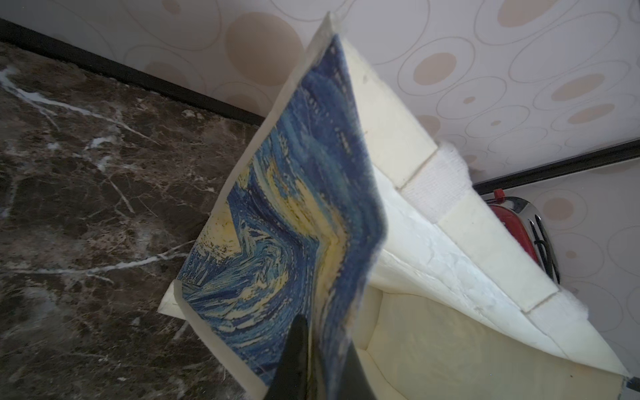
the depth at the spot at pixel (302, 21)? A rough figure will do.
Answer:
It's about 11 in away.
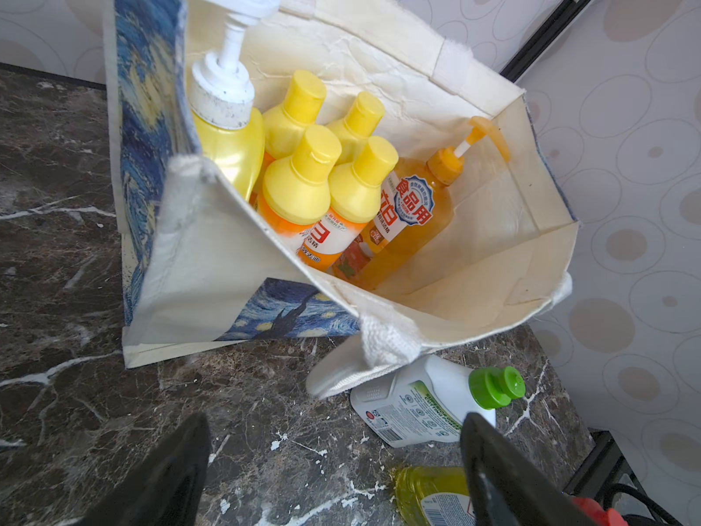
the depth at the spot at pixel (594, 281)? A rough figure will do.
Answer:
It's about 25 in away.
